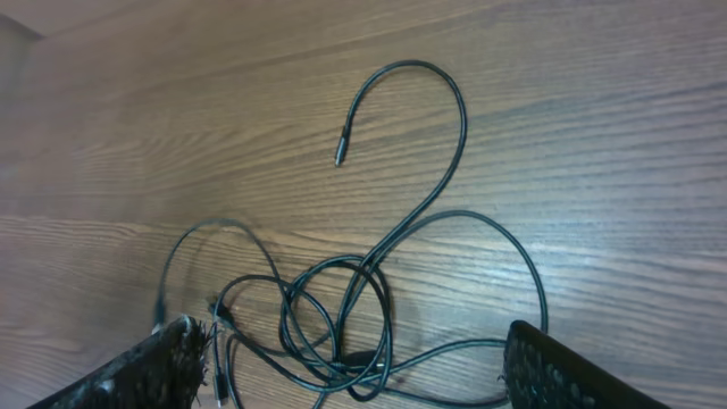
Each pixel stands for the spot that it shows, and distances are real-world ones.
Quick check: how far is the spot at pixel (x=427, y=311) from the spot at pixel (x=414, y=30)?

About 27 cm apart.

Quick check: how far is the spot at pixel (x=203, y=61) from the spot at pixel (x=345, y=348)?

About 43 cm apart.

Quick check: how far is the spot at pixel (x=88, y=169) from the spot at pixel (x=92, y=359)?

About 29 cm apart.

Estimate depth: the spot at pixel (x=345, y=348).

About 32 cm from the camera.

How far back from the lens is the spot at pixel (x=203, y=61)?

About 51 cm from the camera.

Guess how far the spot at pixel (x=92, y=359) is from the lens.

It's about 46 cm away.

